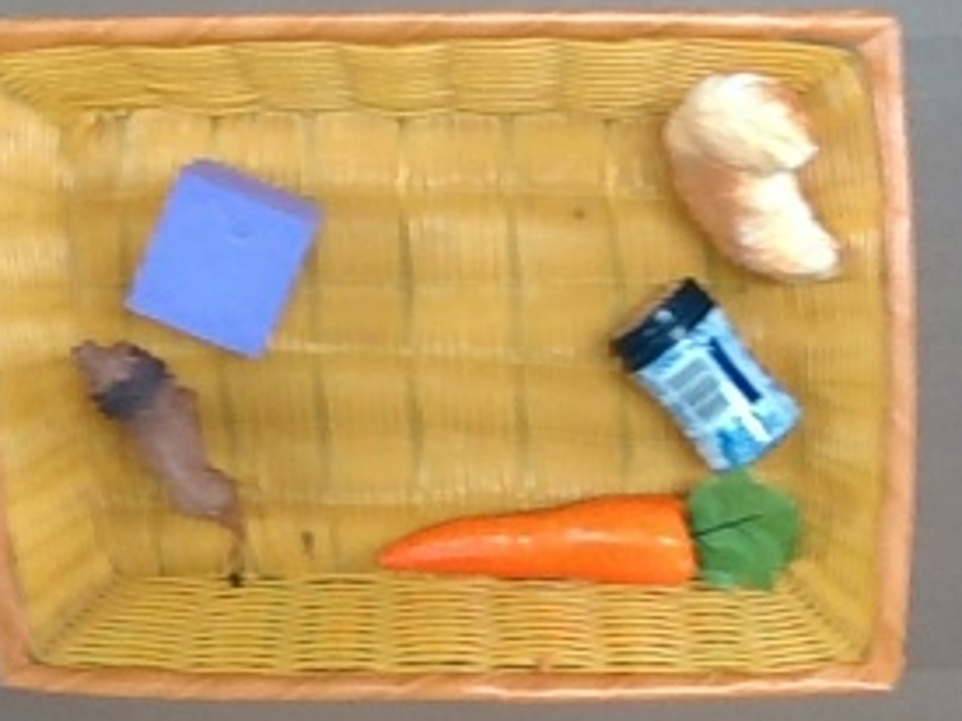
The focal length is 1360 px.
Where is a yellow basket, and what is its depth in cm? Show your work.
Location: (477, 148)
Edges: (420, 15), (425, 697)
Apparent size = sqrt((425 - 420)**2 + (697 - 15)**2) = 682 px
Real size ~ 28.3 cm
Distance = focal length * real size / apparent size = 1360 * 28.3 / 682 = 56.4 cm
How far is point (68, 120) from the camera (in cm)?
59.8
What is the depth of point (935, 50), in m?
0.598
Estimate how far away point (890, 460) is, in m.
0.566
